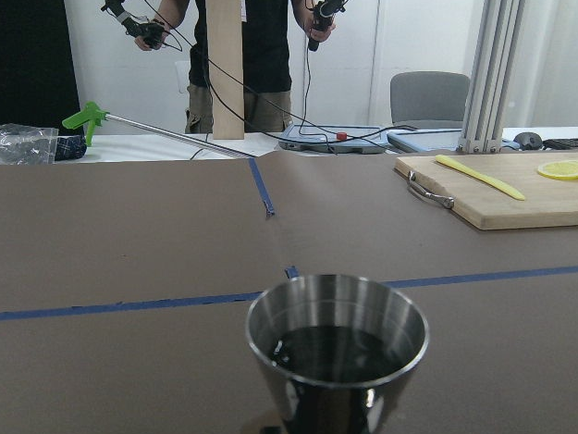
Say the depth of point (555, 274). Report lengths in mm. -> The camera is 373 millimetres from point (555, 274).
So how far away from us is point (365, 63) in this picture, in mm? -> 2558 millimetres from the camera.
Quick one: how much further out is point (158, 291) than point (346, 340), in mm? -> About 136 millimetres.
Where along the depth axis is point (39, 305), counting from the camera, in mm? -> Around 320 millimetres.
How far does point (510, 50) lie from the point of view of this shot, in mm? -> 673 millimetres.
what depth is point (71, 176) at
Report lengths in mm. -> 608 millimetres.
